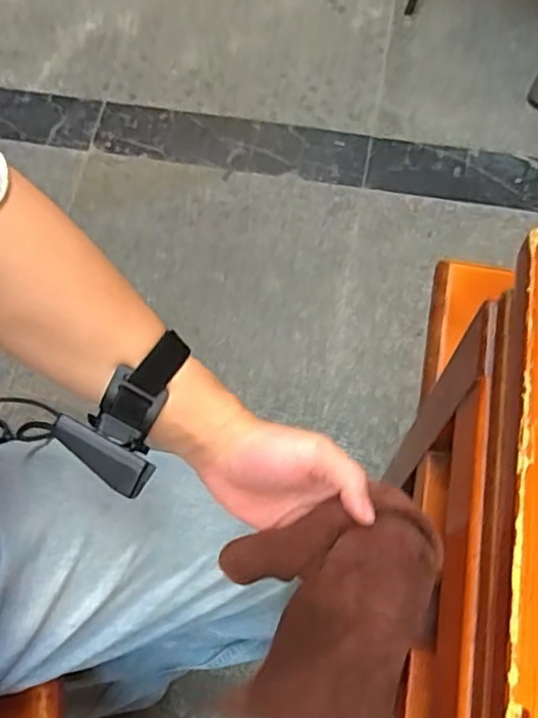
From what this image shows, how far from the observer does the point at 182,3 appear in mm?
1673

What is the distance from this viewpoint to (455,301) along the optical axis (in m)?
0.725

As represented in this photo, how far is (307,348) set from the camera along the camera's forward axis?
1289 mm

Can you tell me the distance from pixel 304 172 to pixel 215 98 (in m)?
0.290

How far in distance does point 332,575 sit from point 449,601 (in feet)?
0.265

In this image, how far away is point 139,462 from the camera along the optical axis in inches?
16.23

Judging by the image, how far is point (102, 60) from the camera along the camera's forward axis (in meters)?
1.627

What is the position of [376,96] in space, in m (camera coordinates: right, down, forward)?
(0.230, -0.537, 1.589)

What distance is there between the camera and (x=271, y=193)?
1411 millimetres

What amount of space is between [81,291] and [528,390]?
25.8 centimetres

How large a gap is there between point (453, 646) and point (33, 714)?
37.9cm

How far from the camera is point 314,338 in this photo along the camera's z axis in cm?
129.0

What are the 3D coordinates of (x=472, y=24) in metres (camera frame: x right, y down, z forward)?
(0.454, -0.708, 1.686)

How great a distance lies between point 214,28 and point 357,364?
88.3 cm

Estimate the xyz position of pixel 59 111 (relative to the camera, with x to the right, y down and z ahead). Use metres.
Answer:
(-0.461, -0.503, 1.535)

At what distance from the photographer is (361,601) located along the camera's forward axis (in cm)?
39.1

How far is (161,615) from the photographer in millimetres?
507
